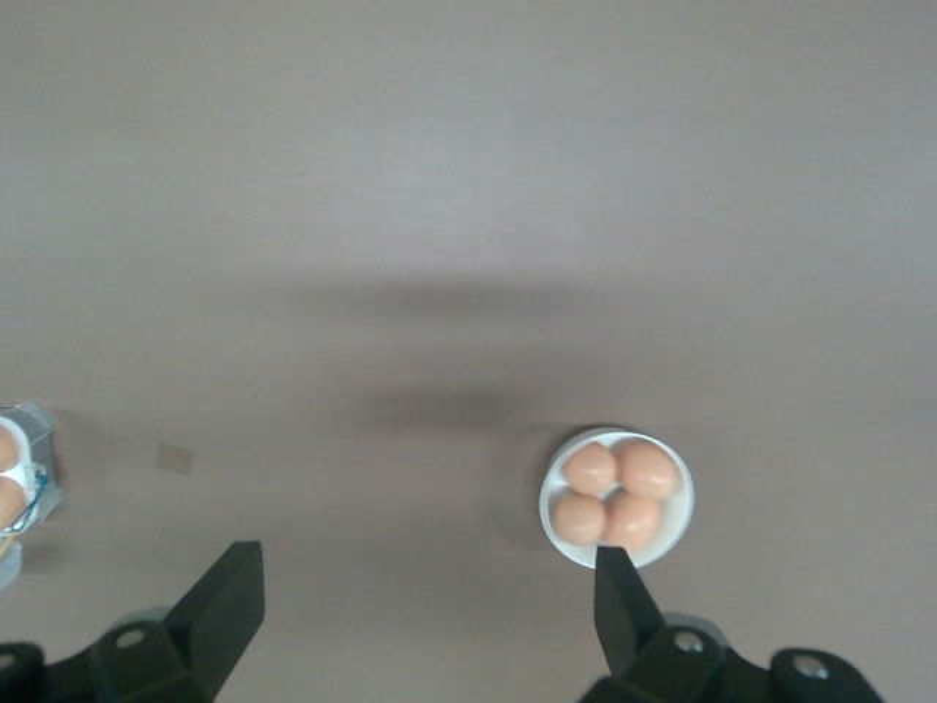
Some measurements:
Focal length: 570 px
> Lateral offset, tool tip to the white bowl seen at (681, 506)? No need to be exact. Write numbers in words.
eighteen centimetres right
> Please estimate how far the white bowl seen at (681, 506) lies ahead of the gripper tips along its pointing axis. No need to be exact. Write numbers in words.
twenty-eight centimetres
